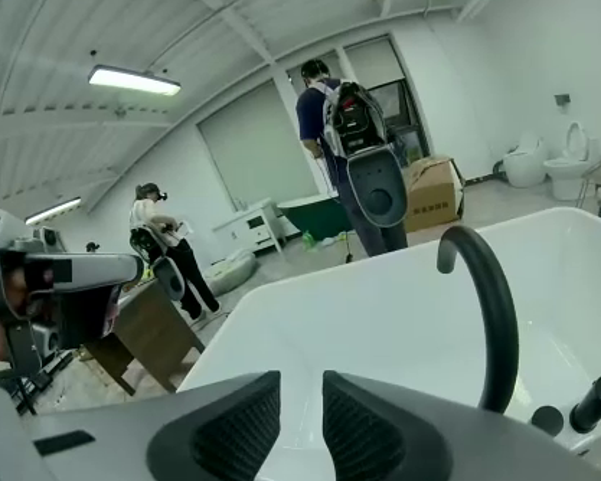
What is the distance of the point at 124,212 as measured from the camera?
14.103 feet

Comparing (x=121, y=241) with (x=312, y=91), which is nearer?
(x=312, y=91)

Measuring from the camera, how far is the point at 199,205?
3.927 m

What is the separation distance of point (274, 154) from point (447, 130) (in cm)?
265.3

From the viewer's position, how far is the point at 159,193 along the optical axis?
85.21 inches

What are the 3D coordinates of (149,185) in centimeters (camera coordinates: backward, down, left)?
(-206.6, -62.6, 160.0)

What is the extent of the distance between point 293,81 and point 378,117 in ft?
8.440

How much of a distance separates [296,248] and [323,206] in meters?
0.810

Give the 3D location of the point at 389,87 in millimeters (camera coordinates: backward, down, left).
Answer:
(-2902, -2381, -1328)

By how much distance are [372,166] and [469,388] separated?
1.191m

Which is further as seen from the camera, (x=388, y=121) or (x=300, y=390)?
(x=388, y=121)

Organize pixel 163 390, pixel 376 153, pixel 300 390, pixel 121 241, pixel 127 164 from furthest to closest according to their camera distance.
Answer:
pixel 121 241 > pixel 127 164 > pixel 163 390 > pixel 376 153 > pixel 300 390

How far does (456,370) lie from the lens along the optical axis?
0.660 m

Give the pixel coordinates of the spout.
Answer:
[490,310]

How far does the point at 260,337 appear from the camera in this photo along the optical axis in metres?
0.856

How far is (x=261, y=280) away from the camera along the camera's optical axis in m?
2.762

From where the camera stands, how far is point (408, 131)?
3.113m

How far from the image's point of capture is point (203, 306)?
8.199 ft
